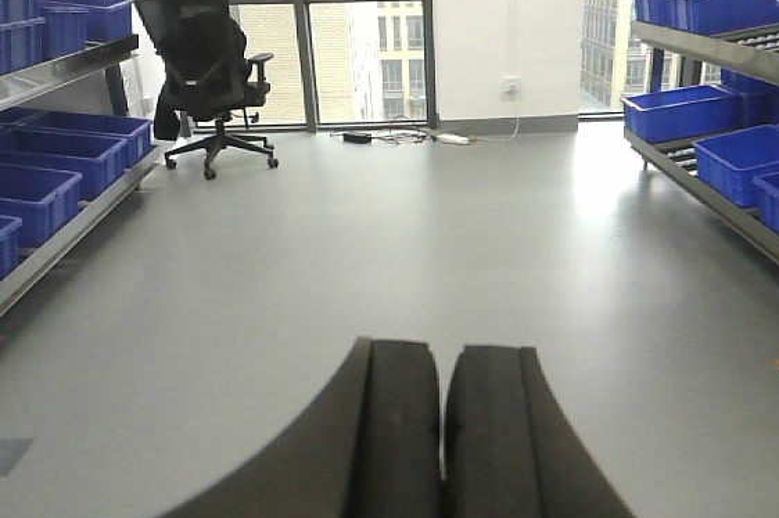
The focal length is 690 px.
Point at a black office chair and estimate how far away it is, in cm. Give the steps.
Location: (209, 63)
Opposite edges: (165, 73), (271, 57)
Size in pixels = sqrt((271 - 165)^2 + (73 - 57)^2) = 107 px
Physical size: about 57.6 cm
Depth = focal length * physical size / size in pixels = 690 * 57.6 / 107 = 371.4 cm
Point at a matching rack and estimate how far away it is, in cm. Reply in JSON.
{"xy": [56, 65], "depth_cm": 240.3}
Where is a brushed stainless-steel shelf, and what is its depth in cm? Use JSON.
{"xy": [763, 61], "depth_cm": 215.5}
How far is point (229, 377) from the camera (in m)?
1.849
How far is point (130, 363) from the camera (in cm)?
193.0
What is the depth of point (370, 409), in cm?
9.7
